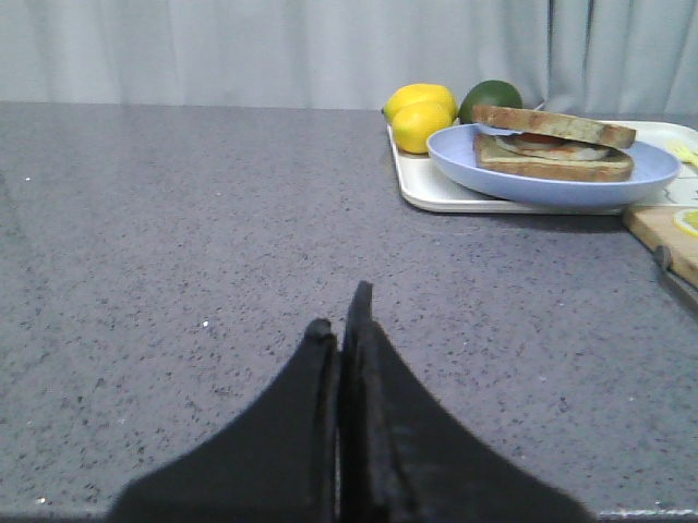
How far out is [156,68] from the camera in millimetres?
748

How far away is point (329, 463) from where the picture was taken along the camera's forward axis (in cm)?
7.2

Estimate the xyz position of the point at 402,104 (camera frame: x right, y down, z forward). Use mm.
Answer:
(62, -155, 621)

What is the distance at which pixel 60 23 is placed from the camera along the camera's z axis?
0.719 meters

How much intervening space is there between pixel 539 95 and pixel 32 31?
0.704 m

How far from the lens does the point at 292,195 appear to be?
0.493 m

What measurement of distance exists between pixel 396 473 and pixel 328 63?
73.7cm

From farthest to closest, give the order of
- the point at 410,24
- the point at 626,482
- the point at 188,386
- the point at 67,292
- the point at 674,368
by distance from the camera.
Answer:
the point at 410,24 → the point at 67,292 → the point at 674,368 → the point at 188,386 → the point at 626,482

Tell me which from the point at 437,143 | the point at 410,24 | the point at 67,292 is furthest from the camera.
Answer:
the point at 410,24

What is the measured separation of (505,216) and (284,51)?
1.393 ft

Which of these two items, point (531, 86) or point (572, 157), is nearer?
point (572, 157)

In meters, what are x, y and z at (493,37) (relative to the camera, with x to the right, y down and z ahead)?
(0.197, -0.274, 0.738)

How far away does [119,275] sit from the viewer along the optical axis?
1.201 feet

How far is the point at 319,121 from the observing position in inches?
28.16

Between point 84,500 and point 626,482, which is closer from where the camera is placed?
point 84,500

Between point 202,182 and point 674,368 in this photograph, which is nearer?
point 674,368

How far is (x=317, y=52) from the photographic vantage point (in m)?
0.742

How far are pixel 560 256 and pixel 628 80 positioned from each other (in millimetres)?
491

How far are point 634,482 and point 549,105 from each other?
0.640 metres

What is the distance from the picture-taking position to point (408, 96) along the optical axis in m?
0.626

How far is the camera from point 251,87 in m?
0.762

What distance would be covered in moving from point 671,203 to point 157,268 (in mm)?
452

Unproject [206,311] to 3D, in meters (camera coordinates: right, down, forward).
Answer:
(-0.089, 0.046, 0.332)
